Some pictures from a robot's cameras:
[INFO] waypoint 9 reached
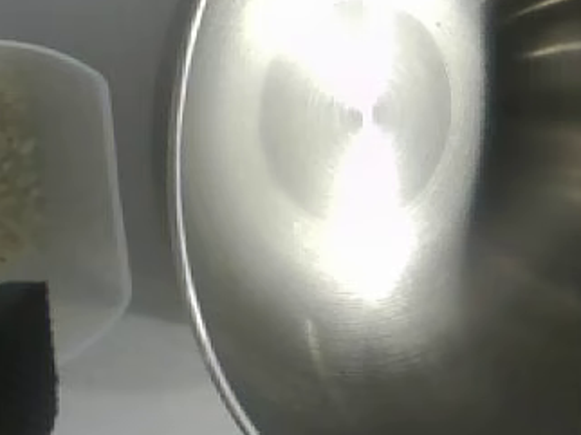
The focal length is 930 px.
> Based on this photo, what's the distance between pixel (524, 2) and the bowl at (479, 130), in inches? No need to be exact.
2 in
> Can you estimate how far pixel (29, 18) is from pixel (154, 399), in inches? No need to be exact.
5 in
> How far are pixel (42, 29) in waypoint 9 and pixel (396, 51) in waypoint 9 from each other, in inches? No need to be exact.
4 in
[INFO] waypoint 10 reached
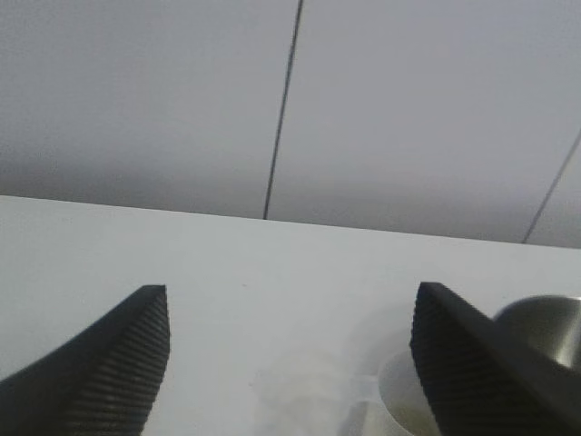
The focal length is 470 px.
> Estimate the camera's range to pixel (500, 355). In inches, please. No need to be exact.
3 in
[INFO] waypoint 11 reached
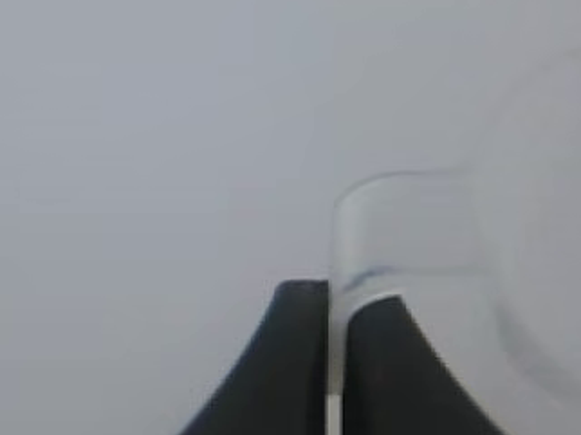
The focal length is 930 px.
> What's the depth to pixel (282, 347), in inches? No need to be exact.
4 in
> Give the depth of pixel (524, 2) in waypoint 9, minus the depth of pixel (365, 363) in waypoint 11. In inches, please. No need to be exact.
8 in
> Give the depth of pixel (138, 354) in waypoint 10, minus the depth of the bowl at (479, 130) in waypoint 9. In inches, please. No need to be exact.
-9 in
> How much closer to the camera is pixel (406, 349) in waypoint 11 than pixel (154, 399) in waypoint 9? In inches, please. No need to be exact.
8 in
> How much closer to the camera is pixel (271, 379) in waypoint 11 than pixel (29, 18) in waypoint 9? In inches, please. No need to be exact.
6 in
